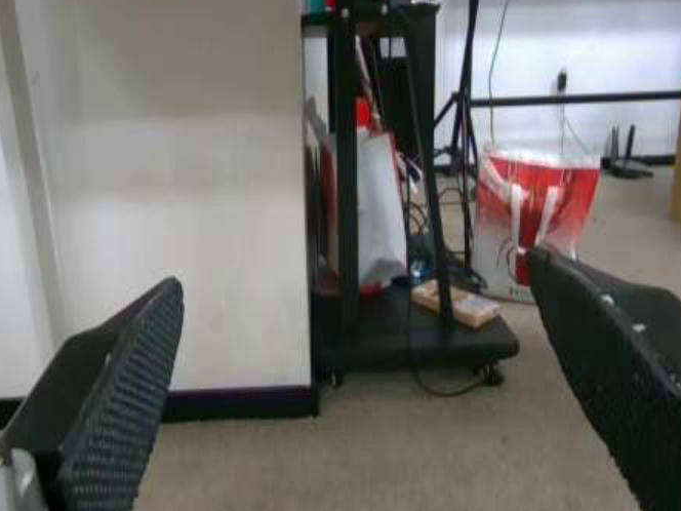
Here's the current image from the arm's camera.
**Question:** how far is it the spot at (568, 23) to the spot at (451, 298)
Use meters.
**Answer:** About 2.320 m.

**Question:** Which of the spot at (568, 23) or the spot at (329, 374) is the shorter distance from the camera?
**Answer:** The spot at (329, 374).

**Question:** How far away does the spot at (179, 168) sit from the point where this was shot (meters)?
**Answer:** About 0.862 m.

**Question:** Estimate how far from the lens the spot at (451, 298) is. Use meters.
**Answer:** About 1.154 m.

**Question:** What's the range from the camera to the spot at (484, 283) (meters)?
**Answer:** About 1.418 m.

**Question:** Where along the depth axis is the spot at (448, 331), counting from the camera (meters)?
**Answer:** About 1.084 m.

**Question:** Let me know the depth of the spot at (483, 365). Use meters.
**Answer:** About 1.092 m.

